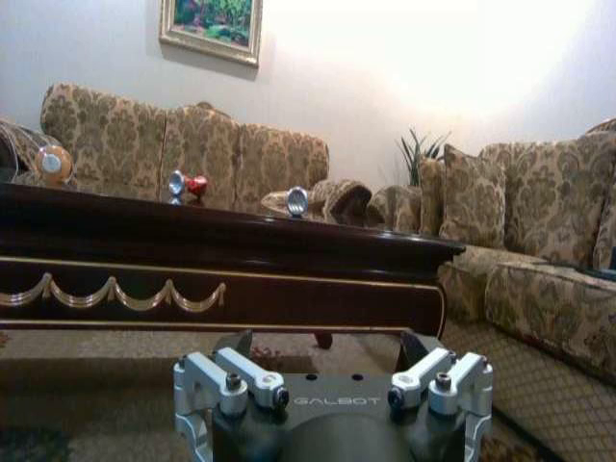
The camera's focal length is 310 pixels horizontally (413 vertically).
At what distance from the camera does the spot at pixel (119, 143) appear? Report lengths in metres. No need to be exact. roughly 2.18 metres
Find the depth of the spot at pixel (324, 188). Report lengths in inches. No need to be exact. roughly 89 inches
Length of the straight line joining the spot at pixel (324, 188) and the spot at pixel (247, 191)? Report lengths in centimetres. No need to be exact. roughly 59 centimetres
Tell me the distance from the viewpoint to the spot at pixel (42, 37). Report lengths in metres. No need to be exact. roughly 2.26 metres
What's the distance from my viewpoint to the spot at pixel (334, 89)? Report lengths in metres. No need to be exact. roughly 2.95 metres
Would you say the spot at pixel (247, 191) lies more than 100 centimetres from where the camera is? yes
